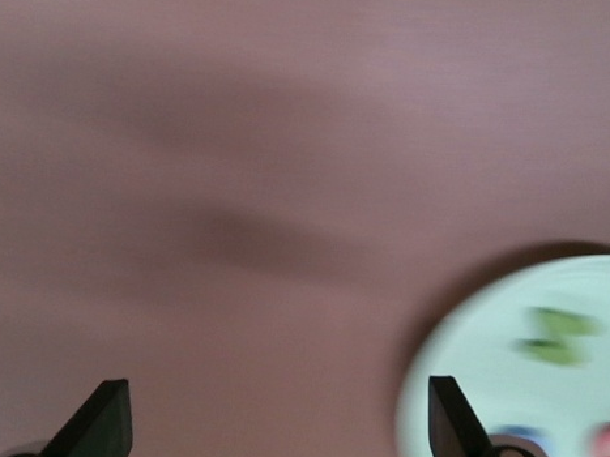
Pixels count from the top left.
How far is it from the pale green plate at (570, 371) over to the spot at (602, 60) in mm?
172
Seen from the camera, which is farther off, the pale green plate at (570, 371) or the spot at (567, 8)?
pale green plate at (570, 371)
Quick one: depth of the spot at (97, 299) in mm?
301
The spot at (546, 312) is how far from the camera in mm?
280
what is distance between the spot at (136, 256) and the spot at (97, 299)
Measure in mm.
38
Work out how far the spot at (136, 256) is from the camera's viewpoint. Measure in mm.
292
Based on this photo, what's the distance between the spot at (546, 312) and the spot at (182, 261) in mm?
206
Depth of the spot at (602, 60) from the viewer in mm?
247
